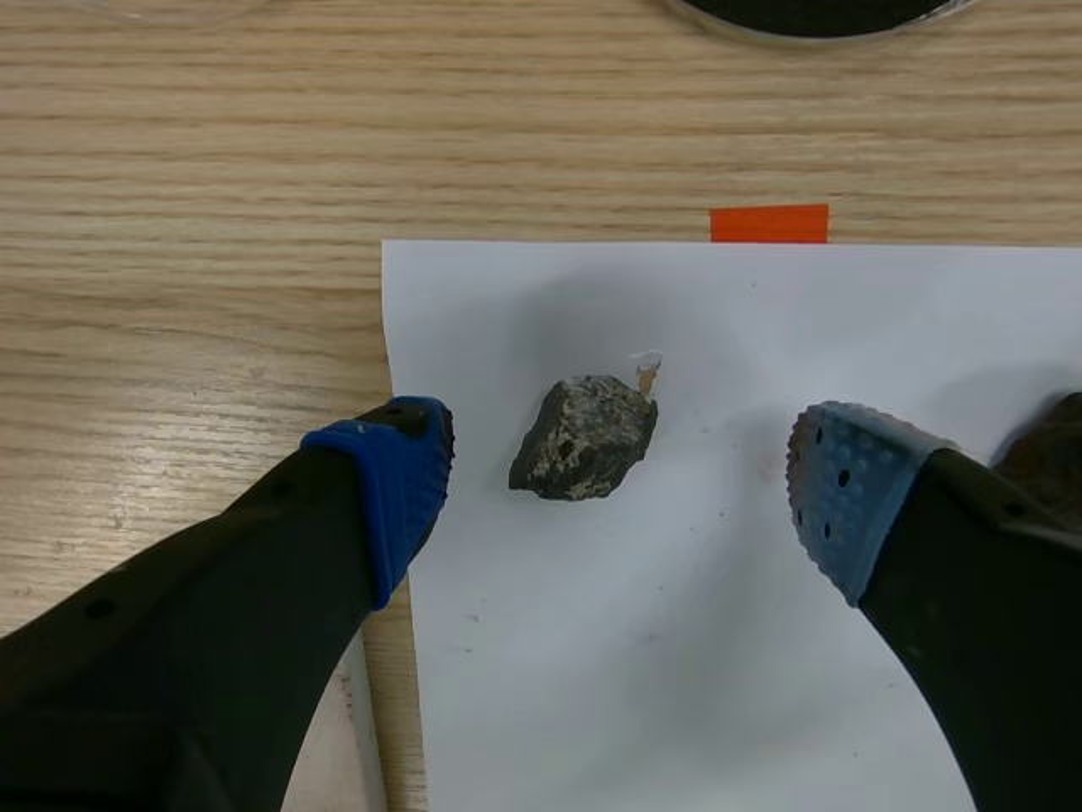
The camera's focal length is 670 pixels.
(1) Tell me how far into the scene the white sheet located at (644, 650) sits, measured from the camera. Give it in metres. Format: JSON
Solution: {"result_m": 0.153}
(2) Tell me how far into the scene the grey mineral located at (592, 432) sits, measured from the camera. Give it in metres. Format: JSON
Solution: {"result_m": 0.114}
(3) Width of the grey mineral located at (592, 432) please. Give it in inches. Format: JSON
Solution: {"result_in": 0.7}
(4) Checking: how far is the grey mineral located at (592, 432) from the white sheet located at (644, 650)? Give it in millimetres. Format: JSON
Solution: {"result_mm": 66}
